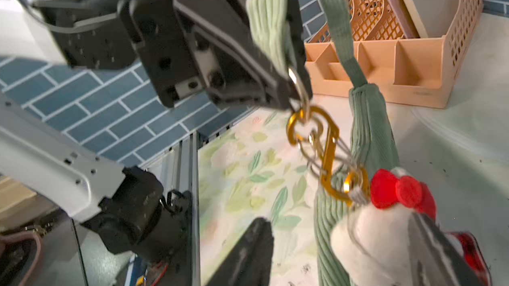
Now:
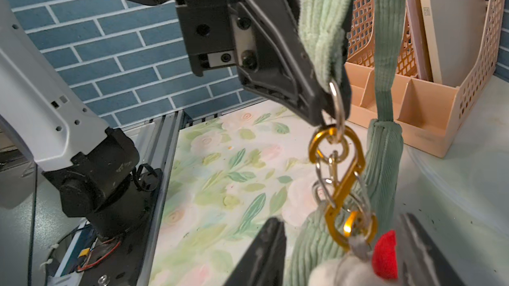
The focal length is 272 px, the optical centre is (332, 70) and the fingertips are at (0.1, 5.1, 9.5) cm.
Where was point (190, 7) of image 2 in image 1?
[149, 45]
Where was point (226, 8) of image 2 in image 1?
[183, 37]
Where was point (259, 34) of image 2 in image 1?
[219, 50]
